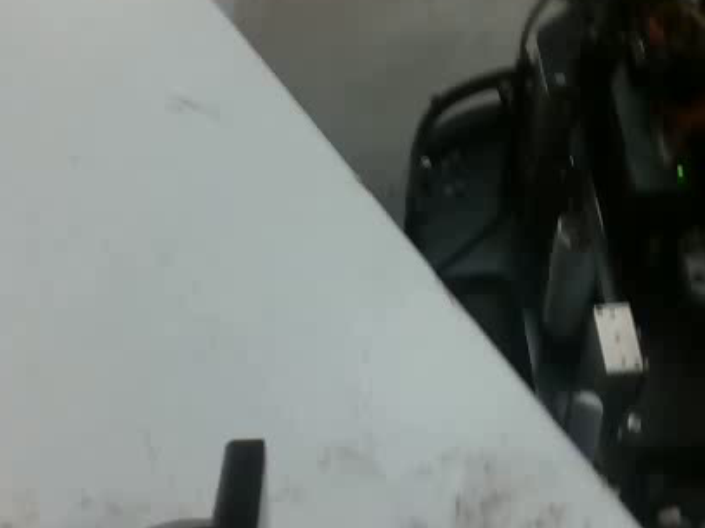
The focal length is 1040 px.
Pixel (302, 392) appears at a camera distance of 319 mm.
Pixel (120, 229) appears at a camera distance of 360 mm.
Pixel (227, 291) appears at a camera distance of 336 mm.
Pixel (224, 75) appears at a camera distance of 383 mm.
